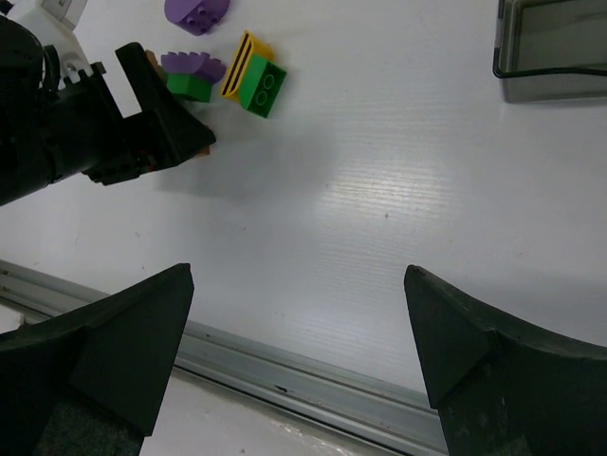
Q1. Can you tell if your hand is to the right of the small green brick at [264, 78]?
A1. yes

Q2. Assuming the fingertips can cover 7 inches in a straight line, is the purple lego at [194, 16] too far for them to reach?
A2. yes

